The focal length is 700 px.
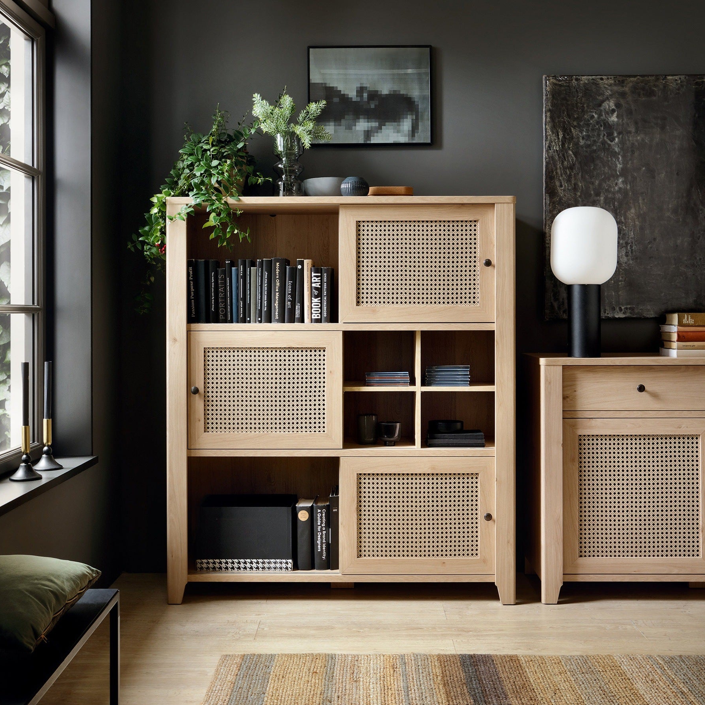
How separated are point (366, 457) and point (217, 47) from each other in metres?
1.83

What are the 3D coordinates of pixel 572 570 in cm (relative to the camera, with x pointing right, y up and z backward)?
(82, -82, -261)

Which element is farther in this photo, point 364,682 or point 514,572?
point 514,572

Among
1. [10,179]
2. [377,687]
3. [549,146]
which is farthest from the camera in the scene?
[549,146]

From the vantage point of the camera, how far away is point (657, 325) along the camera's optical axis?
297 cm

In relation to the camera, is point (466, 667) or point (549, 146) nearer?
point (466, 667)

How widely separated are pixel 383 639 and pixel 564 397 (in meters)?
1.08

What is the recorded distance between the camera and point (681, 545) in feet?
8.54

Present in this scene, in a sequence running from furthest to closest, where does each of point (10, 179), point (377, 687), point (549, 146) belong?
point (549, 146)
point (10, 179)
point (377, 687)

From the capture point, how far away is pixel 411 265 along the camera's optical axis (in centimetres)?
261

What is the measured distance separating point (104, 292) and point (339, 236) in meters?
0.96

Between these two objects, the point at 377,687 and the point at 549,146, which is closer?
the point at 377,687

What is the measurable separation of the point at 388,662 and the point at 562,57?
2.47 m

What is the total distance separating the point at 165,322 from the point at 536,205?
1663 mm

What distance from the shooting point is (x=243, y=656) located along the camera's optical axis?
7.18 ft

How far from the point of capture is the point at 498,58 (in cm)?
296

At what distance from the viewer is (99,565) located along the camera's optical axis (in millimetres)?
2748

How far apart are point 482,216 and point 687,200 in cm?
99

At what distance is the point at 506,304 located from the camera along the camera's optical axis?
8.51 feet

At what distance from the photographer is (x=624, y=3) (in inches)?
116

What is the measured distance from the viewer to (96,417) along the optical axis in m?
2.68

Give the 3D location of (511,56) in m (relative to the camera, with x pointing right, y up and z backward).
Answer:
(0.67, 1.26, -2.96)

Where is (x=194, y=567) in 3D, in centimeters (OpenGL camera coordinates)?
(-61, -83, -270)
